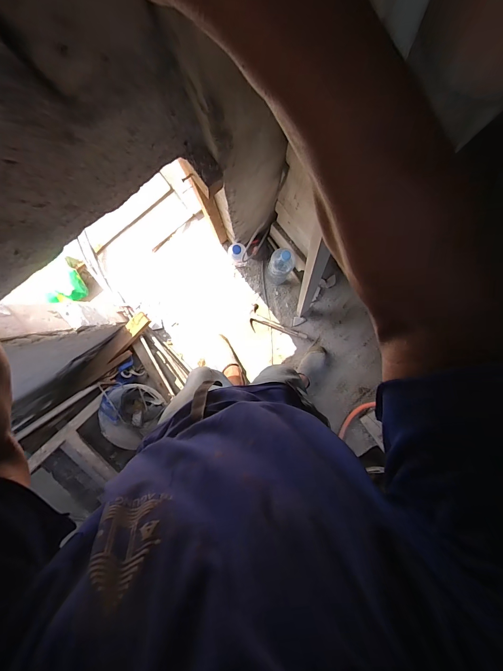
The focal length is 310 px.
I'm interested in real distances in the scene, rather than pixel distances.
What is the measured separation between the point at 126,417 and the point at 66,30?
4.040 feet

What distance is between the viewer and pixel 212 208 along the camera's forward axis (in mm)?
856

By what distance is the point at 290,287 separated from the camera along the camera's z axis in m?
1.288

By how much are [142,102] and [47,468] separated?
1.129 m

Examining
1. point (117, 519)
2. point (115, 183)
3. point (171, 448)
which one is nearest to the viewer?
point (117, 519)

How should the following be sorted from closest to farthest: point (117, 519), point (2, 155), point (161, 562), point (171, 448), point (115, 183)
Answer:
1. point (161, 562)
2. point (117, 519)
3. point (2, 155)
4. point (171, 448)
5. point (115, 183)

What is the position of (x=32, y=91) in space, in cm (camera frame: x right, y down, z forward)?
(-18.2, -20.3, 25.6)

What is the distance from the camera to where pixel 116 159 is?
389mm

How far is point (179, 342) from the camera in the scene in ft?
4.327

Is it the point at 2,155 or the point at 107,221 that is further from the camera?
the point at 107,221

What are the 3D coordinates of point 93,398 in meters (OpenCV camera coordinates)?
(-0.602, 0.239, 1.171)

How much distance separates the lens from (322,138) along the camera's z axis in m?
0.174

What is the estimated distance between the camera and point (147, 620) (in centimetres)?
17.8

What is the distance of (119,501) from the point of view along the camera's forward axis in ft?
0.898

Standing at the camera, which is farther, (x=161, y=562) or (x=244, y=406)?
(x=244, y=406)

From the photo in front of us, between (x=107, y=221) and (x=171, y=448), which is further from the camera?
(x=107, y=221)

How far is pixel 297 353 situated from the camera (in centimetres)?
132.5

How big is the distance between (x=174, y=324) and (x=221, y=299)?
0.746 feet

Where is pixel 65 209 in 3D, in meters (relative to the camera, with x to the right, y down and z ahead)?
(-0.243, -0.164, 0.402)

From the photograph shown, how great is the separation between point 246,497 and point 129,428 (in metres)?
1.148

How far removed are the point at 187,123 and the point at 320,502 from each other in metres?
0.483

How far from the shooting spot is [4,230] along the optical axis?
36.3 centimetres

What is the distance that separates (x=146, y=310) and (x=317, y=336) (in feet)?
2.407
